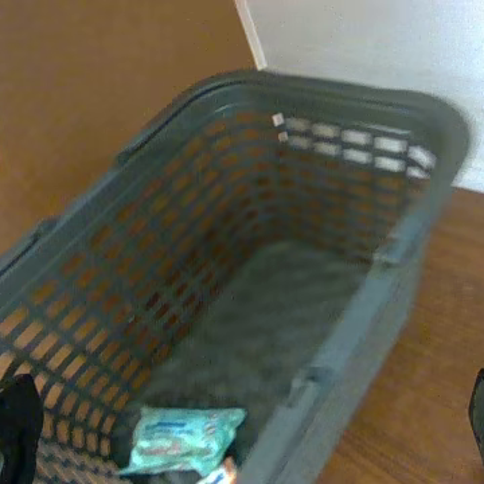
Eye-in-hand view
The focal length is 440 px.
The small green packet, left of the hand or right of it? Left.
Compute the distance along the gripper's forward axis from the finger tips to the small green packet. In cm, please. 24.6 centimetres.
